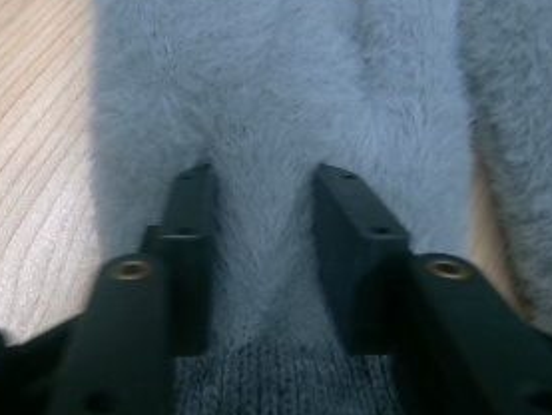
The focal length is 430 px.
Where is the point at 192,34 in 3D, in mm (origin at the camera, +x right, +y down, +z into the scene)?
(-24, -50, 124)

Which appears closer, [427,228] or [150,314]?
[150,314]

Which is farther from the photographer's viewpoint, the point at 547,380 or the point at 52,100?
the point at 52,100

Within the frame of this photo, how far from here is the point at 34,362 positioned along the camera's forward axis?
0.194ft

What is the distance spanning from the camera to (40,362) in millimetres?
60

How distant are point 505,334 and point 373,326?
1.01 inches

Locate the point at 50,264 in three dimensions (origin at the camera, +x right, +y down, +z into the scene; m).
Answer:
(-0.061, 0.015, 0.112)

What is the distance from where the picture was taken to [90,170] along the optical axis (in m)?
0.113

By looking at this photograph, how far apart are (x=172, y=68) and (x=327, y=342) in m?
0.084

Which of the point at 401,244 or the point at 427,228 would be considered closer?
the point at 401,244

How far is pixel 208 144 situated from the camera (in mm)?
117

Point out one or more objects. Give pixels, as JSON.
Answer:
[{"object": "knit cuff", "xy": [279, 402]}]

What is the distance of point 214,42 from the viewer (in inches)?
4.92

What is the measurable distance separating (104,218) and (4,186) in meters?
0.035

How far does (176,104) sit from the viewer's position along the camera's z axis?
11.9 cm

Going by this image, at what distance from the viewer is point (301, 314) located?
10.3 centimetres

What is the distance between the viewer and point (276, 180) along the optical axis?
0.112 meters

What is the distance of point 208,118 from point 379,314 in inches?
2.72
